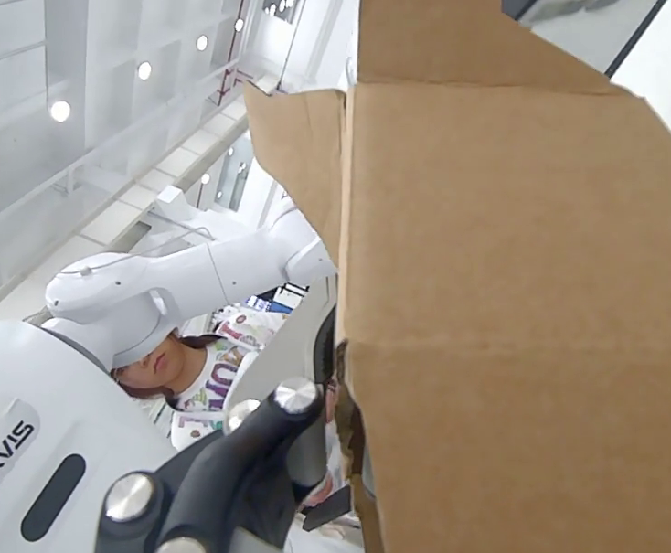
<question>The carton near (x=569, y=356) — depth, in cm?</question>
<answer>~6.4 centimetres</answer>
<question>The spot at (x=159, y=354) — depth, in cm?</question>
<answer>~93.7 centimetres</answer>
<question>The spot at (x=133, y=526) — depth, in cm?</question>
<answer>~6.7 centimetres</answer>
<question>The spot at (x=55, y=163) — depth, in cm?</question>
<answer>~499.5 centimetres</answer>
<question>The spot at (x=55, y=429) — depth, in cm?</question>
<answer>~37.1 centimetres</answer>
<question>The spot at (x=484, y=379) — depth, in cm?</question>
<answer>~6.3 centimetres</answer>
